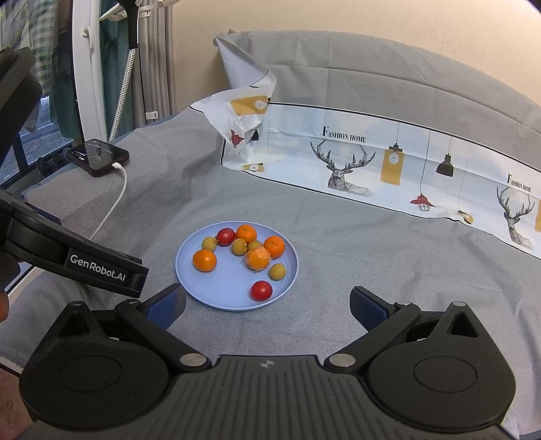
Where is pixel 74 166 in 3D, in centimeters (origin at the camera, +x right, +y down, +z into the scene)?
(-34.3, -10.7, 34.1)

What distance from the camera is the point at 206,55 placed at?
2.775ft

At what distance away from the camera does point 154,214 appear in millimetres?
440

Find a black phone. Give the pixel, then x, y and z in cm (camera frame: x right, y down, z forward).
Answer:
(98, 156), at (-29.3, -12.1, 35.3)

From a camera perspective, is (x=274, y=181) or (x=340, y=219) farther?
(x=274, y=181)

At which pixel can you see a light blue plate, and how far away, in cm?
(210, 294), 36.1 cm

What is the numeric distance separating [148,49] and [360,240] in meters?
0.963

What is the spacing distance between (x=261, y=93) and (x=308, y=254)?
1.552ft

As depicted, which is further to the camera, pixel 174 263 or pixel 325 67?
pixel 325 67

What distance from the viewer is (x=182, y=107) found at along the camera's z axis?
102.7cm

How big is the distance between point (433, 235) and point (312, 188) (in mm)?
324

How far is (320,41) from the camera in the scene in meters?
0.575

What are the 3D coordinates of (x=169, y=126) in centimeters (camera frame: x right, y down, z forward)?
(-22.1, -22.6, 50.4)

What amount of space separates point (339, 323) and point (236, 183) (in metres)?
0.419

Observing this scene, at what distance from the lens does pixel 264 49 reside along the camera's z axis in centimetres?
63.2

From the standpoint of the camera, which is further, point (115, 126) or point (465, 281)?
point (115, 126)

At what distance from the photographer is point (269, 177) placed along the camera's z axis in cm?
65.9

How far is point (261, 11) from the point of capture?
0.671 meters

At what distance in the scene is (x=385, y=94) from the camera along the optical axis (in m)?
0.574

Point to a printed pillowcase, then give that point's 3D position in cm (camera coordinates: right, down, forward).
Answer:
[372,162], at (29.7, -18.4, 66.7)
